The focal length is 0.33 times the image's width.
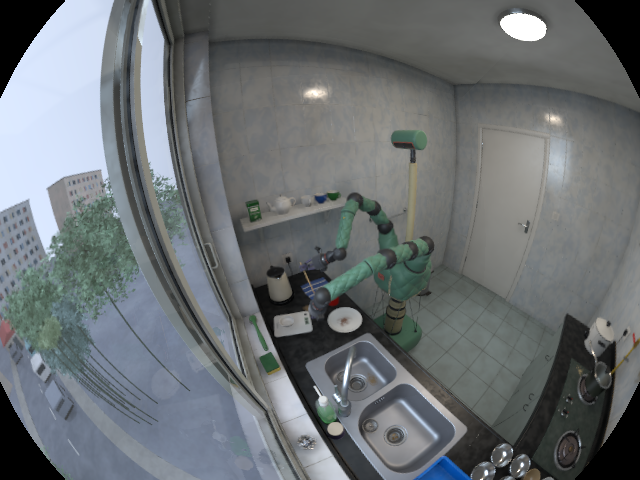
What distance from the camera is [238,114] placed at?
3.415 ft

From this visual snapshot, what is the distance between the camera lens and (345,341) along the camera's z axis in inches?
40.64

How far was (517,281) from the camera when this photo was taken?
1717 millimetres

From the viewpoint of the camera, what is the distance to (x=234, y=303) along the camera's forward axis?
100.0cm

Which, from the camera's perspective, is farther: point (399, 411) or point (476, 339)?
point (476, 339)

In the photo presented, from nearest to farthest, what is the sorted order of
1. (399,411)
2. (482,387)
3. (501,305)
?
(399,411) < (482,387) < (501,305)

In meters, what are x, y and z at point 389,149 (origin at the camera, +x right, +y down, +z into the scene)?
(0.598, -0.779, 1.634)

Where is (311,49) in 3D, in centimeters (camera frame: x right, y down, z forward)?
(-5.9, -131.4, 103.4)

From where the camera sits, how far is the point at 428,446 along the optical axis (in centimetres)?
52.5

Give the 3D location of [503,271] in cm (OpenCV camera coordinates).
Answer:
(229.1, 39.3, 190.9)

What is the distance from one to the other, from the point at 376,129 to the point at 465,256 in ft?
6.963

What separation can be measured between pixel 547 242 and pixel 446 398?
82.22 inches

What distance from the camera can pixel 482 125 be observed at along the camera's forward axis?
164.8cm

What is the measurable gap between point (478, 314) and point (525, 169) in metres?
1.708

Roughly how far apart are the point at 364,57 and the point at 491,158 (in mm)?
1765

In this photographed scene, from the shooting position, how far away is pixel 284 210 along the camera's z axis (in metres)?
1.251

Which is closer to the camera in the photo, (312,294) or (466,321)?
(312,294)

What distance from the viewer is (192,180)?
0.715m

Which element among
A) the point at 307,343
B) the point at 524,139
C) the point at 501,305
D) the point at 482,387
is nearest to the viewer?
the point at 307,343

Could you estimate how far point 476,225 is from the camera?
7.133 ft

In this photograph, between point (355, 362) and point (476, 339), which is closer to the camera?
point (355, 362)

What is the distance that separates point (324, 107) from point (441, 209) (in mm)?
1909

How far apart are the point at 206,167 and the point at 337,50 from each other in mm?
1296
